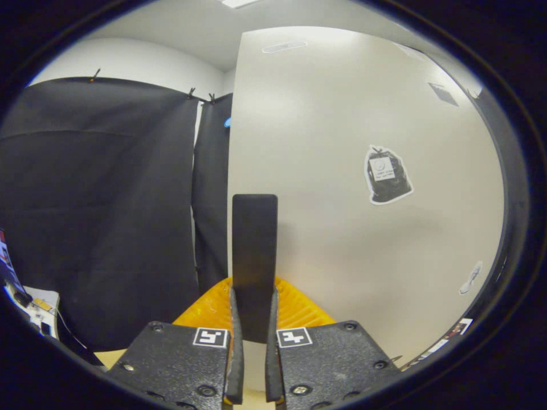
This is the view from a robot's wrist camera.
Find the distance between point (371, 130) and the camera. Measure in cm.
Answer: 13.2
Please determine whether point (134, 235) is closer to the camera than point (165, 176). Yes or no?
Answer: Yes.
How far off is point (236, 206) from whoever took this picture? Measure in cm.
Answer: 11.9
I need to know if point (132, 212) is closer than 80 cm to the camera. Yes or no?
Answer: Yes.
Where along the depth axis is point (214, 89), counting from the camera? Measure in cm.
Answer: 125.7
how far is point (134, 235) from point (236, 206) in real life
Measure in cm.
Answer: 56.2
Point (200, 88) is how far from the camera? Measure in cm.
Answer: 119.7
Report the point-to-point distance between point (200, 88) and point (165, 176). Measure in cm.
Answer: 123.8
